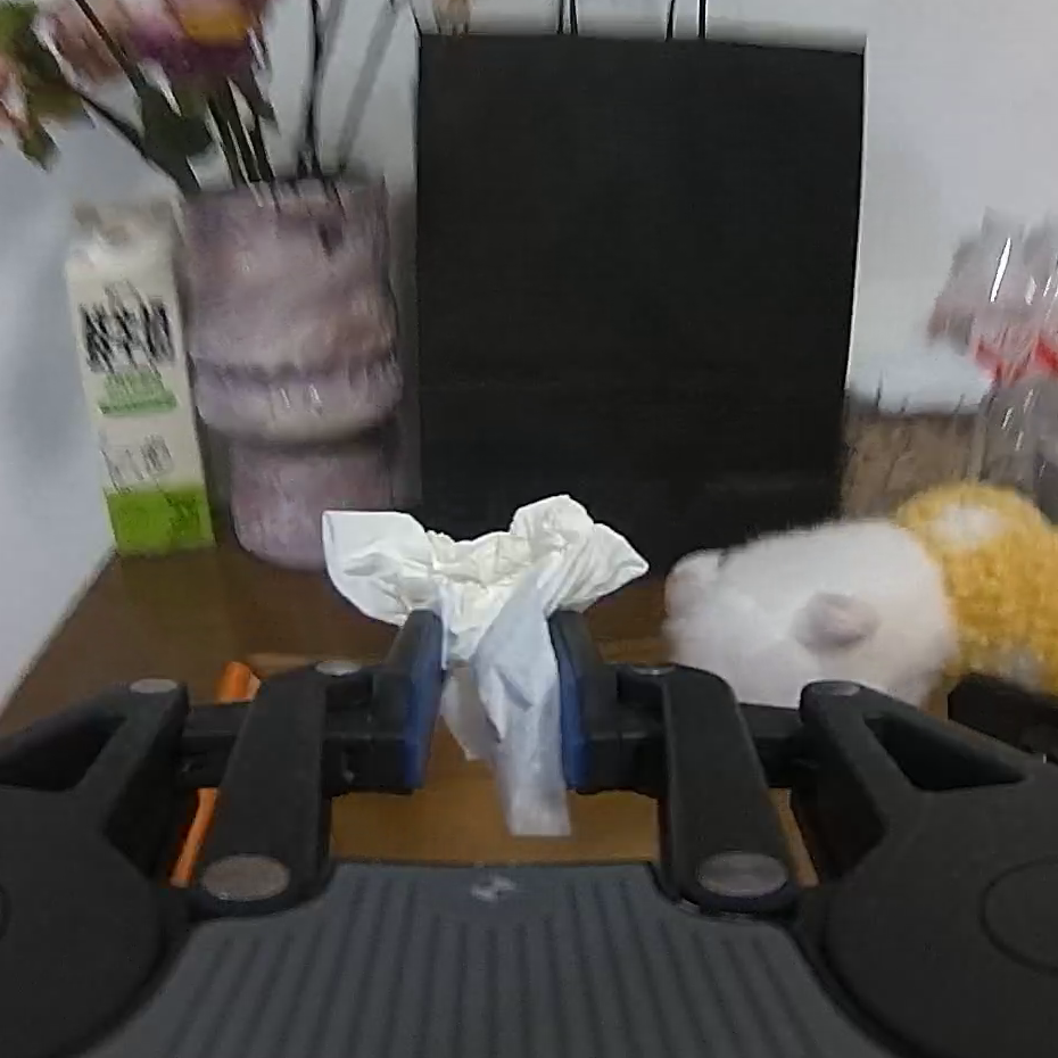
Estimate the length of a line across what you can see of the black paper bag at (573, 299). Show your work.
True size ≈ 25.0 cm
Endpoints: (416, 293), (853, 311)
Size in pixels = √((853 − 416)² + (311 − 293)²) = 437 px
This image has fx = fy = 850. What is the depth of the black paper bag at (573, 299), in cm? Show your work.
Depth = focal length × true size ÷ size in pixels = 850 × 25.0 ÷ 437 = 48.6 cm
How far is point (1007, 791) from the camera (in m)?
0.065
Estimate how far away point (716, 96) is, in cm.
42.8
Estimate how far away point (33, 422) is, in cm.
62.4
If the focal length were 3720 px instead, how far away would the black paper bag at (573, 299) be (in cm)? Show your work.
Depth = focal length × true size ÷ size in pixels = 3720 × 25.0 ÷ 437 = 212.8 cm
